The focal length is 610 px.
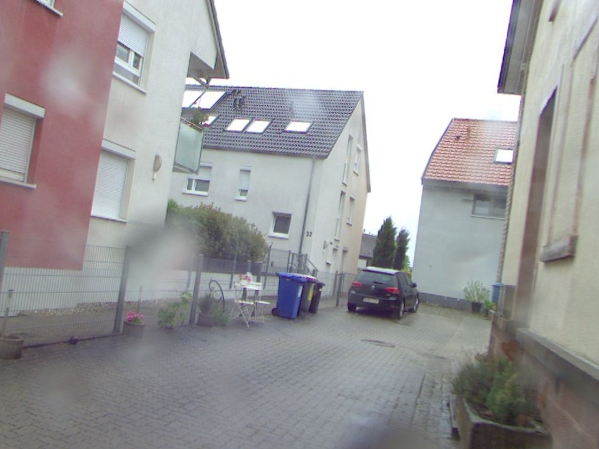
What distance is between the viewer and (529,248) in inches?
316

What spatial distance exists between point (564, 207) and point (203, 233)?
1243 centimetres

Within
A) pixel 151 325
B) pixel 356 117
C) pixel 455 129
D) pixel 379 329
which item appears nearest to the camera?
pixel 151 325

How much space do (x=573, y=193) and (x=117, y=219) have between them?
9705 millimetres

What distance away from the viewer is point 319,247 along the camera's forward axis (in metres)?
28.0

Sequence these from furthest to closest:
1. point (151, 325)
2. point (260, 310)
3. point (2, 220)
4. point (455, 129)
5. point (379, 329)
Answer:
point (455, 129), point (379, 329), point (260, 310), point (151, 325), point (2, 220)

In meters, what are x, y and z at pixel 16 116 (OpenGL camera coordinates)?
(-4.48, 1.65, -9.34)

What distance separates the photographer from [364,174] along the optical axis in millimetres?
35120

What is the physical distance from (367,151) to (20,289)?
26634mm

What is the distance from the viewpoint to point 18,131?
9433mm

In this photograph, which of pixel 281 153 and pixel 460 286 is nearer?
pixel 281 153

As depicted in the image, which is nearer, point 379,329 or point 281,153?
point 379,329

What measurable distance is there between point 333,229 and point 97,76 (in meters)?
20.1

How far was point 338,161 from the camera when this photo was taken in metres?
29.3

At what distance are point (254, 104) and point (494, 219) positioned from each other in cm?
1311

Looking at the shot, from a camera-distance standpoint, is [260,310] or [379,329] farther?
[379,329]

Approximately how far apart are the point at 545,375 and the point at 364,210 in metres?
31.0

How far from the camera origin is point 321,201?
27430mm

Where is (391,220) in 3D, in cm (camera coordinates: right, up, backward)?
(562, 23, -3855)

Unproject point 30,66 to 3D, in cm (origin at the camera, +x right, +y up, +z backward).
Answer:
(-424, 240, -932)

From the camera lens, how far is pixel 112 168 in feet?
41.9

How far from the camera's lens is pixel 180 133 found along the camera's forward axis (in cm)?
1523

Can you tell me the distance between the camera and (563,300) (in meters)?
5.14
